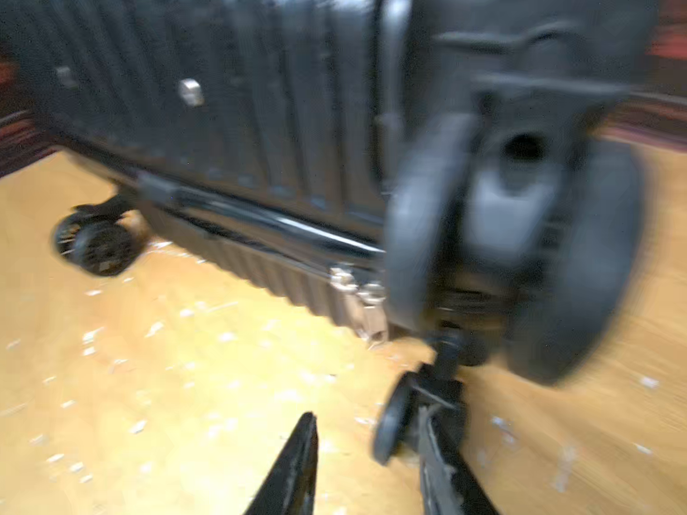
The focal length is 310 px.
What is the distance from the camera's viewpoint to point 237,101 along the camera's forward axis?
129 mm

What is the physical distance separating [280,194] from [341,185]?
3.6 cm

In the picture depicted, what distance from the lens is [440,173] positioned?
6.2 cm

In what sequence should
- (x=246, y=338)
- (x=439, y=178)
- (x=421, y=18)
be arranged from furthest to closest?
(x=246, y=338) → (x=421, y=18) → (x=439, y=178)

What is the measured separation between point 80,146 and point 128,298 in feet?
0.420

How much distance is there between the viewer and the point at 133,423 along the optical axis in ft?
0.751

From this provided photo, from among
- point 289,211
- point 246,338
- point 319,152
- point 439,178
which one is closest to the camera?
point 439,178

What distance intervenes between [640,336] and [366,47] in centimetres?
28.5

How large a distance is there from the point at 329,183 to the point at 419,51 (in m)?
0.056

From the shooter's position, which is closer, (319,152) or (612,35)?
(612,35)

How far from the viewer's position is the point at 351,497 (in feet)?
0.615

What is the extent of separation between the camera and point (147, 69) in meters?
0.147

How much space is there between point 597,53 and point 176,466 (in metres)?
0.285

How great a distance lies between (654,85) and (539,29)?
43.7 centimetres

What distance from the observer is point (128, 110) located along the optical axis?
0.572 feet

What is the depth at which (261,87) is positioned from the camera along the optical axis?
11.9 cm

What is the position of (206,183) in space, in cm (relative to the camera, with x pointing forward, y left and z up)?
(17.6, 7.8, 4.0)

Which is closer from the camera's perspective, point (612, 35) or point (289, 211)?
point (612, 35)

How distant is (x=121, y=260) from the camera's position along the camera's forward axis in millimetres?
320

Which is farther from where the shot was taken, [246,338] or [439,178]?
[246,338]

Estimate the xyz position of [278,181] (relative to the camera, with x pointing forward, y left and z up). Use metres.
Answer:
(0.144, 0.030, 0.034)

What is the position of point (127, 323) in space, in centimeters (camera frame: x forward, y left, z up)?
(28.1, 19.2, -5.4)

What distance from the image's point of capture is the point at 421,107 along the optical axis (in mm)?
100
